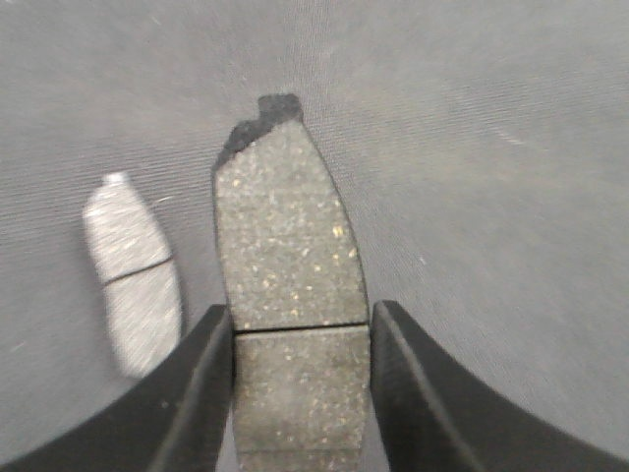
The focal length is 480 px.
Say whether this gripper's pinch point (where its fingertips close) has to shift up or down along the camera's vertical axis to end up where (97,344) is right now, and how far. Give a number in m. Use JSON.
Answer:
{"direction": "down", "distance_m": 0.036}

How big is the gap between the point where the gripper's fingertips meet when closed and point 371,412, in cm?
16.2

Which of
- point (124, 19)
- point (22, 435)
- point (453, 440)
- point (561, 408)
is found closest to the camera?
point (453, 440)

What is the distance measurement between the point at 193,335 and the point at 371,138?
223mm

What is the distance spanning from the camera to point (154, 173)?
275mm

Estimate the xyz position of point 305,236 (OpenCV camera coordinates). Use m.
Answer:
(0.000, 0.005, 0.113)

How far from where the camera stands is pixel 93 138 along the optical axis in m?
0.28

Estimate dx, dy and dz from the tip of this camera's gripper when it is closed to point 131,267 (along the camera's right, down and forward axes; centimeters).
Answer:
(-8.9, -0.3, 12.7)

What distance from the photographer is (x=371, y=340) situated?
0.374 feet

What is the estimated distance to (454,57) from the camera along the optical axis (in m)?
0.32

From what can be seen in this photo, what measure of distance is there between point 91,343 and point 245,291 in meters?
0.17

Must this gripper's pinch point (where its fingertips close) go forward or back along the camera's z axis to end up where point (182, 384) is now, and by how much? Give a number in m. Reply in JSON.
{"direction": "back", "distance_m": 0.040}

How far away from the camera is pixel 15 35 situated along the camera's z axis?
0.932 ft

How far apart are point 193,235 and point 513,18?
0.867ft

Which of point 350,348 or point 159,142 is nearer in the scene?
point 350,348

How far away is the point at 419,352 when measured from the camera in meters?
0.09

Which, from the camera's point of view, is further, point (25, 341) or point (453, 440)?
point (25, 341)

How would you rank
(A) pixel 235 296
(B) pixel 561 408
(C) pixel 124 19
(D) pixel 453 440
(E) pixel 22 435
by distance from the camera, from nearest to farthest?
(D) pixel 453 440 < (A) pixel 235 296 < (E) pixel 22 435 < (B) pixel 561 408 < (C) pixel 124 19

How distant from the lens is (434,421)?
0.07 metres

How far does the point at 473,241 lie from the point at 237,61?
18.1 centimetres

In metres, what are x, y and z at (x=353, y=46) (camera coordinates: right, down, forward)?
(0.032, -0.110, 0.315)

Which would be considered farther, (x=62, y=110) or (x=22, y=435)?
(x=62, y=110)

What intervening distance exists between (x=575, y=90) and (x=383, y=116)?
5.42 inches

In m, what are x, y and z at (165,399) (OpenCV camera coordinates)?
(-0.022, 0.029, 0.076)

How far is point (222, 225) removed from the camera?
0.369ft

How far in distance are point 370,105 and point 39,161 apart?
19.4cm

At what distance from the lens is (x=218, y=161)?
0.12 m
